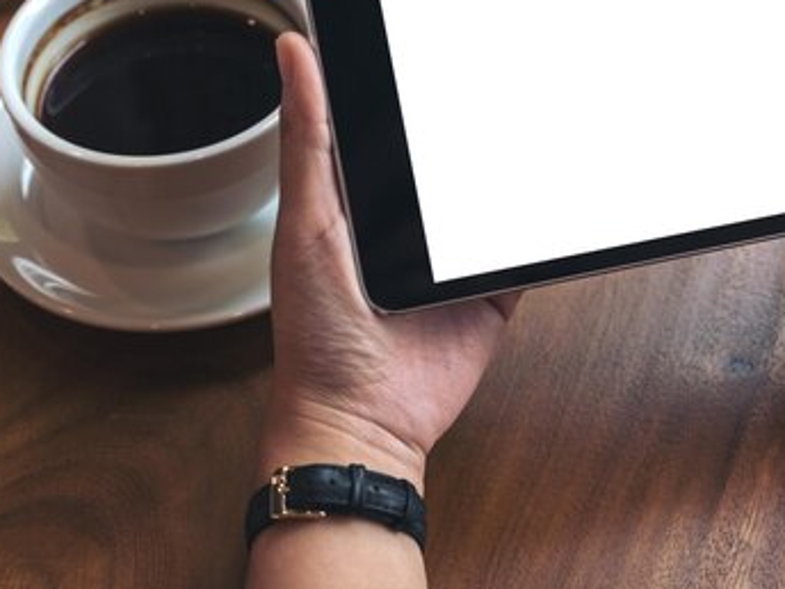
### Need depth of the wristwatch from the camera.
28.4 in

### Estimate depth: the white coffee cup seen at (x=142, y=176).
30.0 in

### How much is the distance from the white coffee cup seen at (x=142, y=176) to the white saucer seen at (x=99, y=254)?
2.4 in

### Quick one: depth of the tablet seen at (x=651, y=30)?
29.3 in

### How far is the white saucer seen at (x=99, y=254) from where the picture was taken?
32.0 in

